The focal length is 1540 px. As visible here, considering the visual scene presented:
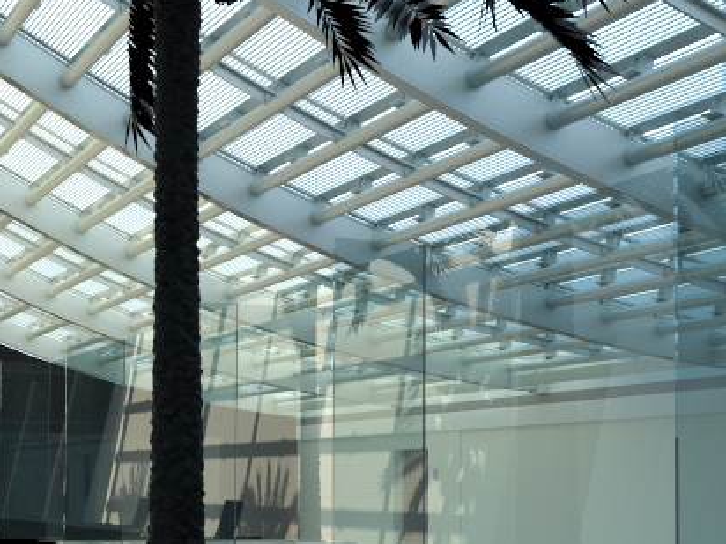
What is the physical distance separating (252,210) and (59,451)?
639 centimetres

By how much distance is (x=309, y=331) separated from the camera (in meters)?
9.35

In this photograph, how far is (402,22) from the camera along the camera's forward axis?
406 inches

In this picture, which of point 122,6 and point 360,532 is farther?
point 122,6

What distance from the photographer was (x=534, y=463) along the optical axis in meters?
6.86

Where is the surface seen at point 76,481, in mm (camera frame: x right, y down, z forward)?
(-2420, 1770, 12778)

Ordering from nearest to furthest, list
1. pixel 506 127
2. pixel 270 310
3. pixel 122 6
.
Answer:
1. pixel 270 310
2. pixel 506 127
3. pixel 122 6

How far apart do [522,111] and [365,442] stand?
8.32m

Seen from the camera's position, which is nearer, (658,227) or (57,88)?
(658,227)

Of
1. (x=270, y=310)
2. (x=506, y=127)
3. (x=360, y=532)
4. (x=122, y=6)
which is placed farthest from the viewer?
(x=122, y=6)

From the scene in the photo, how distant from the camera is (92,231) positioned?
1026 inches

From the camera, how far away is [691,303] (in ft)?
17.0

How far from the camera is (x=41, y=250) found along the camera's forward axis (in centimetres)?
2835

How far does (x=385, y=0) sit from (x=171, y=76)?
2.43 m

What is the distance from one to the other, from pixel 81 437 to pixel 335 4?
15.3ft

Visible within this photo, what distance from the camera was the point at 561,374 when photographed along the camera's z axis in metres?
6.72

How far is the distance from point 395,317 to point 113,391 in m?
5.68

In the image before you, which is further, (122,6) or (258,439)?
(122,6)

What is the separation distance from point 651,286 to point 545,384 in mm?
865

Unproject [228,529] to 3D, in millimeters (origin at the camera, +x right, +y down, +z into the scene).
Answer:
(-917, 1751, 10320)

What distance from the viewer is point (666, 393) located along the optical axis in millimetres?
6016

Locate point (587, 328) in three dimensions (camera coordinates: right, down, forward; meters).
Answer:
(0.95, 0.24, 6.56)

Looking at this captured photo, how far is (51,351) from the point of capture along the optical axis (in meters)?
37.8
